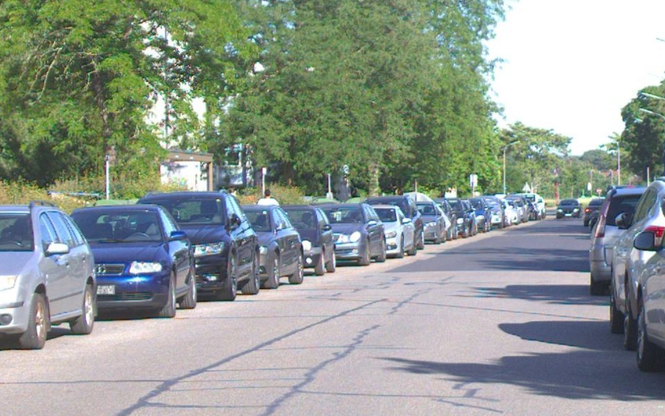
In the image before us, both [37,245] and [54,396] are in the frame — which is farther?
[37,245]

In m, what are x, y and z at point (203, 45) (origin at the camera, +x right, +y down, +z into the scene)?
(-3.70, -4.62, 68.56)

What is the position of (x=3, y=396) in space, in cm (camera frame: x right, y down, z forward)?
(-260, 148, 1906)

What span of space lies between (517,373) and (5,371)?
462cm

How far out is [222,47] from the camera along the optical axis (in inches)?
2682

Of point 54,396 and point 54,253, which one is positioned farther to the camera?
point 54,253

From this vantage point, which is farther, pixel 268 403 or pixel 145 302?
pixel 145 302

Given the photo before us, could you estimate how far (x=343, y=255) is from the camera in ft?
157

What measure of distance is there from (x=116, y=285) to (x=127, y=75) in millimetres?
41322

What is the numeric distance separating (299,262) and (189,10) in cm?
2384

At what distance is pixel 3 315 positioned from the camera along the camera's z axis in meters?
23.1

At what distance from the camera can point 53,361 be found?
22.5m

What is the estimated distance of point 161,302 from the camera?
29.0 metres

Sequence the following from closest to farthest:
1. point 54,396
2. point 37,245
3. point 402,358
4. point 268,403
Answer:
point 268,403, point 54,396, point 402,358, point 37,245

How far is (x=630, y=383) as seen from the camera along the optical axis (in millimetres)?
19498

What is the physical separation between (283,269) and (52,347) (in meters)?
16.0

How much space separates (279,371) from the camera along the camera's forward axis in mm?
20745

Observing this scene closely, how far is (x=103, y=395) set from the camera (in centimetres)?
1869

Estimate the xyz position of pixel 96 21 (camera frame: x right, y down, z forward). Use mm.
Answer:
(-6146, -4827, 62703)

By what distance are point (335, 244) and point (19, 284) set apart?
24610 mm

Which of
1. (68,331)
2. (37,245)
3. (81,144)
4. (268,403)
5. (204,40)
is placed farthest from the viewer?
(81,144)

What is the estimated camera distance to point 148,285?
28845mm

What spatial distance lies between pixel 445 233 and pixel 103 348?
4605cm
